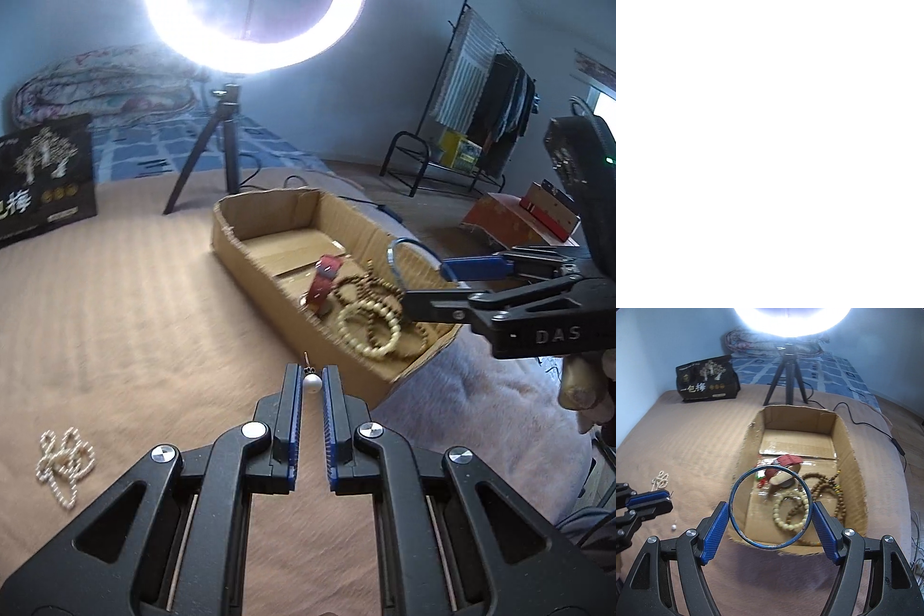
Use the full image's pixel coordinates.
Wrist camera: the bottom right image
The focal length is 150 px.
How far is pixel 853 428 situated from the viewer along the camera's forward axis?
13.32 inches

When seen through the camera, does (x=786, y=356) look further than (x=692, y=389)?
No

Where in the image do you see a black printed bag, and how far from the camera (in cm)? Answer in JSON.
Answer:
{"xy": [707, 378], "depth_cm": 40.1}

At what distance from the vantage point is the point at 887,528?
0.183m

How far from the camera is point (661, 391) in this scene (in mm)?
537

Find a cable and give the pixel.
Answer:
(897,445)

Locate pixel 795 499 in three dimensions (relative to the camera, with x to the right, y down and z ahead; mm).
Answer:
(40, 60, 226)

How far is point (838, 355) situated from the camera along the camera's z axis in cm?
105.1

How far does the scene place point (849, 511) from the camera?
0.188 m

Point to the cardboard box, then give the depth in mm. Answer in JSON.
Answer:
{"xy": [846, 441], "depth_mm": 236}

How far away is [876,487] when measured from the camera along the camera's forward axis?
0.236m

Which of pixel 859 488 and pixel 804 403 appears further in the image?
pixel 804 403

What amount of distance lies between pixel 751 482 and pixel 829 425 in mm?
210

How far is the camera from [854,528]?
0.162 metres

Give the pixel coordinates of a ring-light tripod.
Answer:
(788,376)

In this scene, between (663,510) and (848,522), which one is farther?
(848,522)

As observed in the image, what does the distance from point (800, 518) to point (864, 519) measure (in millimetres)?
95

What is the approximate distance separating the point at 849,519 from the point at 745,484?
6.64 inches

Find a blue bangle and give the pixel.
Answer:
[735, 493]

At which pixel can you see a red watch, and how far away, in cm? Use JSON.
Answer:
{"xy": [787, 460], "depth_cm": 20.7}

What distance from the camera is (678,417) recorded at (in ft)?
1.347

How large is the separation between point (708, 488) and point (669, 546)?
19.8cm

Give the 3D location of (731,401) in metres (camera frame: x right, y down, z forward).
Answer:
(-0.127, -0.201, 0.440)
